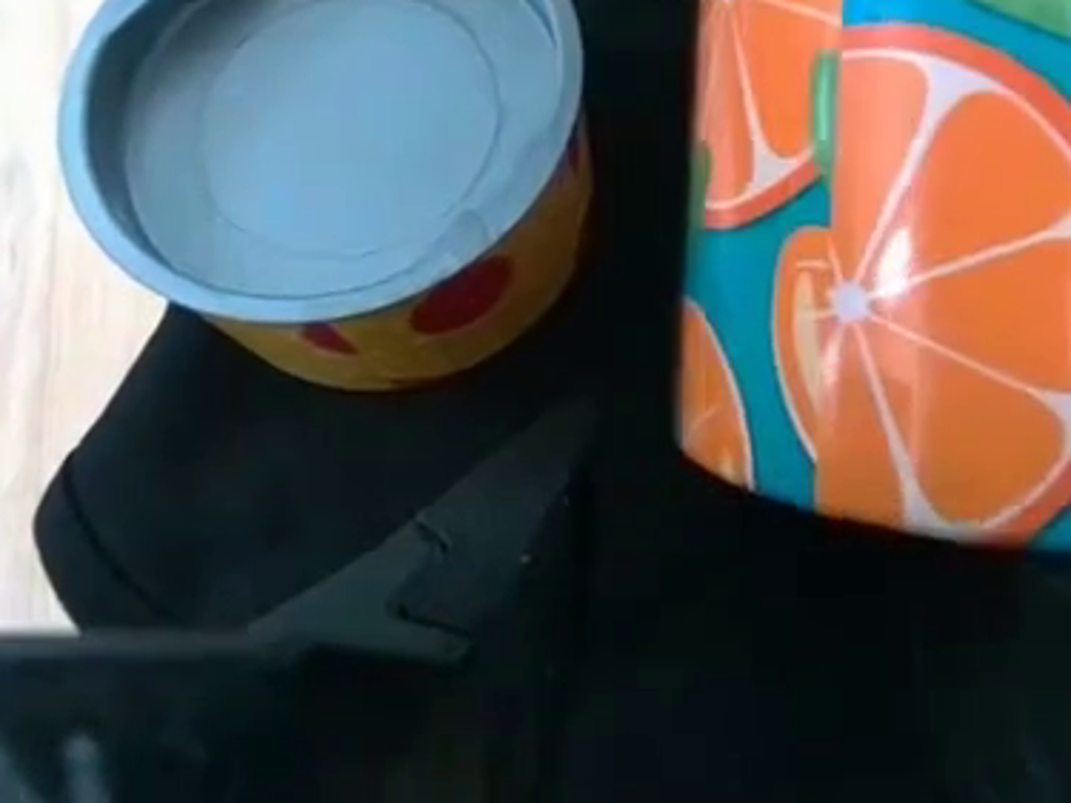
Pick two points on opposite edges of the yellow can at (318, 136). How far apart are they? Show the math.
True size ~ 6.4 cm
Edges: (64, 154), (577, 119)
Size in pixels = sqrt((577 - 64)**2 + (154 - 119)**2) = 514 px
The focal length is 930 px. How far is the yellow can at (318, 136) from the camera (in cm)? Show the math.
Depth = focal length * true size / size in pixels = 930 * 6.4 / 514 = 11.6 cm
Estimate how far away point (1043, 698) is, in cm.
7.0
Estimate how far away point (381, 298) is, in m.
0.11
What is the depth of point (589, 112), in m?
0.15
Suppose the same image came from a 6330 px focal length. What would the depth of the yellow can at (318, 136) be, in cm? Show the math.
Depth = focal length * true size / size in pixels = 6330 * 6.4 / 514 = 78.8 cm
